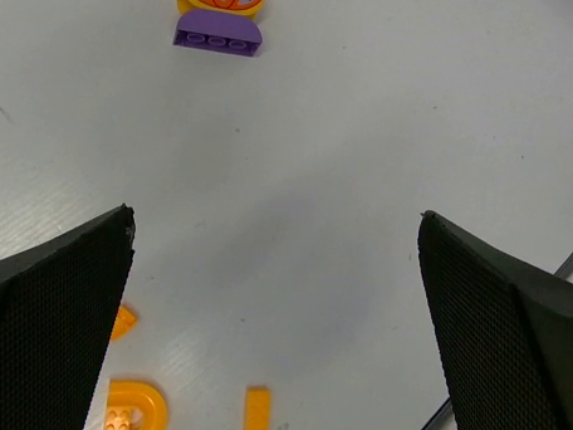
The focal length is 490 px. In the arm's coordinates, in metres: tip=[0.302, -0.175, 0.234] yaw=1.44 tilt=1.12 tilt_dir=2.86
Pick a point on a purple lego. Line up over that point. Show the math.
Purple lego: pixel (204, 29)
Spot straight below the gripper: (192, 244)
Offset right in the picture ~ -0.004 m
Offset up in the picture ~ 0.152 m
Picture right, in the arm's axes = (cos(yaw), sin(yaw)) = (cos(1.44), sin(1.44)) = (0.130, 0.991)
Picture up, in the arm's axes = (-sin(yaw), cos(yaw)) = (-0.991, 0.130)
Move = offset right * picture right + offset up * picture up = -0.004 * (0.130, 0.991) + 0.152 * (-0.991, 0.130) = (-0.151, 0.016) m
Target = tip + move = (0.302, -0.175) + (-0.151, 0.016) = (0.151, -0.159) m
Distance to move = sqrt((-0.151)**2 + 0.016**2) = 0.152 m
Lined up before the move (within 0.02 m)? 0.152 >= 0.02, so no
